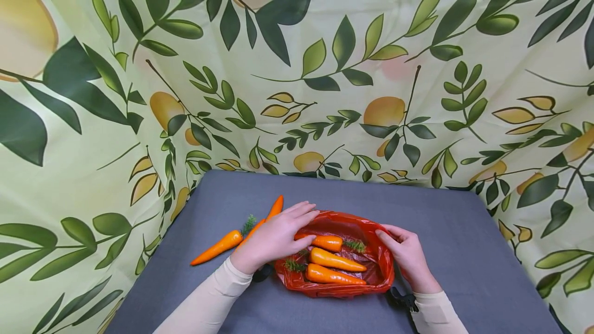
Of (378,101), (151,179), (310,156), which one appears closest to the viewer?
(151,179)

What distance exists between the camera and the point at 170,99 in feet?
1.939

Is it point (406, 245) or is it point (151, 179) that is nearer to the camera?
point (151, 179)

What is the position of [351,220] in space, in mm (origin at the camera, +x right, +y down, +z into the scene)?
(139, 148, 538)

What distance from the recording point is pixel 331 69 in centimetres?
47.8

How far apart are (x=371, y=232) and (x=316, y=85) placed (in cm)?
42.4

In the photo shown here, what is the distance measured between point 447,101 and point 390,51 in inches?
8.88

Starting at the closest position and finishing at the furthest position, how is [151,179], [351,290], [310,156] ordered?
[151,179]
[351,290]
[310,156]

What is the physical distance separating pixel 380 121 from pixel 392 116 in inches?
1.29

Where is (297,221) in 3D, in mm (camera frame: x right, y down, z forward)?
(4, 127, 455)

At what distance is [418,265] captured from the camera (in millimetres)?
448

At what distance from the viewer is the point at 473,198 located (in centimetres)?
73.5

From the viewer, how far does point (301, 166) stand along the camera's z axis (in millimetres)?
786

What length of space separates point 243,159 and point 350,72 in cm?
47.9

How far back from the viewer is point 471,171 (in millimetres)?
672

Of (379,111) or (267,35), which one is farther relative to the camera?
(379,111)

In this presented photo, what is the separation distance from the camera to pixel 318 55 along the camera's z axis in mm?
456

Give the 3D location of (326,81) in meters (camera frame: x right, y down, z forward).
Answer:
(0.073, -0.225, 0.503)

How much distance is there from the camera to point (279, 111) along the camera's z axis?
0.586 metres

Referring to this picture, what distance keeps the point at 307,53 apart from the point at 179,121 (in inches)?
16.97

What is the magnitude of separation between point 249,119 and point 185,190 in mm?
311

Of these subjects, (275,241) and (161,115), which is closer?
(275,241)

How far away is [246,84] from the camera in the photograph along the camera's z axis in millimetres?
525
